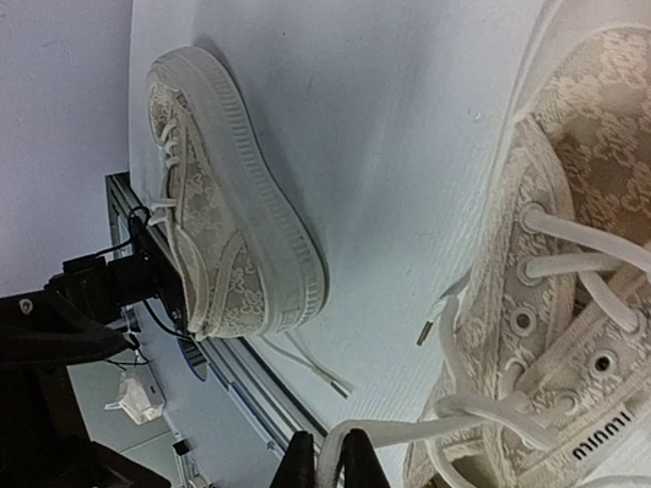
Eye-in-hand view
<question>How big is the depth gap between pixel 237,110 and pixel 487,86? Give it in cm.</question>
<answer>How much farther pixel 237,110 is than pixel 487,86 from the camera: 13.5 centimetres.</answer>
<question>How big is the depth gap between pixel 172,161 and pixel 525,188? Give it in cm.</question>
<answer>How much farther pixel 172,161 is than pixel 525,188 from the camera: 17.5 centimetres.</answer>
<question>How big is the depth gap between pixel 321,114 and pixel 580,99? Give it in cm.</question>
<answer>How much farther pixel 321,114 is than pixel 580,99 from the camera: 14.8 centimetres.</answer>
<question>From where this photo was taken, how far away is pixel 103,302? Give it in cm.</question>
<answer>From the viewpoint of this photo, pixel 103,302 is 46.2 centimetres away.</answer>
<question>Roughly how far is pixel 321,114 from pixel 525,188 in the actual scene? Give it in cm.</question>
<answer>As the crow flies, pixel 321,114 to pixel 525,188 is 15.8 centimetres.</answer>
